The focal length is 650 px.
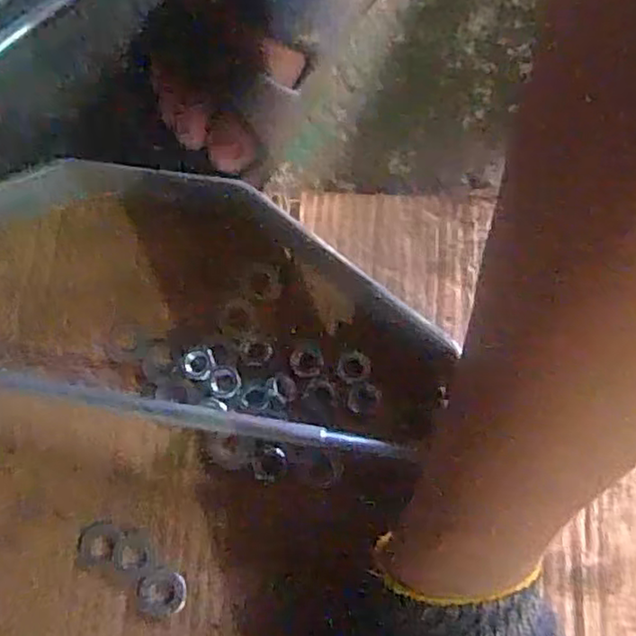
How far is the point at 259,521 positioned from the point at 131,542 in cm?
7.3

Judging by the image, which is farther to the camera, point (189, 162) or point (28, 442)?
point (189, 162)

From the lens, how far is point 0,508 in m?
0.363

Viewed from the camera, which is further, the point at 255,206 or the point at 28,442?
the point at 255,206

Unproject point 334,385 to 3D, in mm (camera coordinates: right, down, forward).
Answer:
(9, 39, 372)

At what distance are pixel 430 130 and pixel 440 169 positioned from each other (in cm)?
3.0

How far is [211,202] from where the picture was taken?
0.408 metres

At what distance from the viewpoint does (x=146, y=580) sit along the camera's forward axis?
353 millimetres

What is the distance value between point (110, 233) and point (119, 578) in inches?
8.11

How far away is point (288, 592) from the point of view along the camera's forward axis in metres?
0.346

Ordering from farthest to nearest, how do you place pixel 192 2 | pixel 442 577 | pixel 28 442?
pixel 192 2
pixel 28 442
pixel 442 577

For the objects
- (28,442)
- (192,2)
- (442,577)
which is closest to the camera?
(442,577)

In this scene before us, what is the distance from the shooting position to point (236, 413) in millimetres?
367

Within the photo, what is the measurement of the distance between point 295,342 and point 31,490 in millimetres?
174

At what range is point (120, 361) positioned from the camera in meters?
0.383

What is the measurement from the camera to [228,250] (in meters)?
0.404

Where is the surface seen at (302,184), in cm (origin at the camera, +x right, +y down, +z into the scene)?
(-1.0, -8.5, 42.0)

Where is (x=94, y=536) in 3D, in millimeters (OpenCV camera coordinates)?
(-126, 123, 358)

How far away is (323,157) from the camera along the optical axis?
0.424 meters

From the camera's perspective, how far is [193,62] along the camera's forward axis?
411 mm

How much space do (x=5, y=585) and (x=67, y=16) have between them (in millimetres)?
372

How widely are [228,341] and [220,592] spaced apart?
14.3cm
